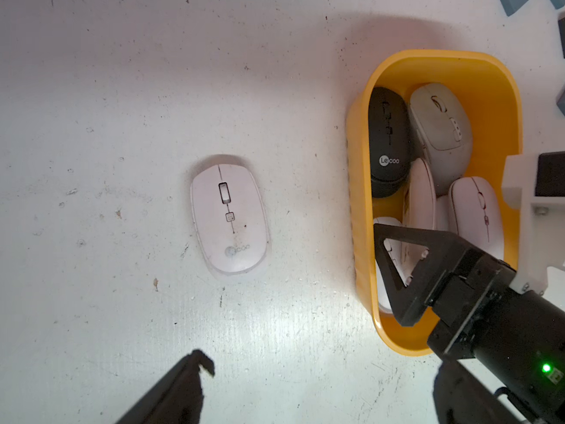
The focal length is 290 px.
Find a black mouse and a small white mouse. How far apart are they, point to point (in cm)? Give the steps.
Black mouse: pixel (390, 124), depth: about 27.3 cm
Small white mouse: pixel (228, 209), depth: about 23.9 cm
Offset across the image: about 16.0 cm
Depth offset = 27.3 - 23.9 = 3.4 cm
Distance = sqrt(offset across the image^2 + depth offset^2) = sqrt(16.0^2 + 3.4^2) = 16.4 cm
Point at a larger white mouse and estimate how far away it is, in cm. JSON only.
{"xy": [441, 126], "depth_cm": 28.0}
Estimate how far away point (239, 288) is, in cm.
27.4
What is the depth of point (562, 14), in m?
0.36
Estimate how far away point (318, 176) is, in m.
0.29
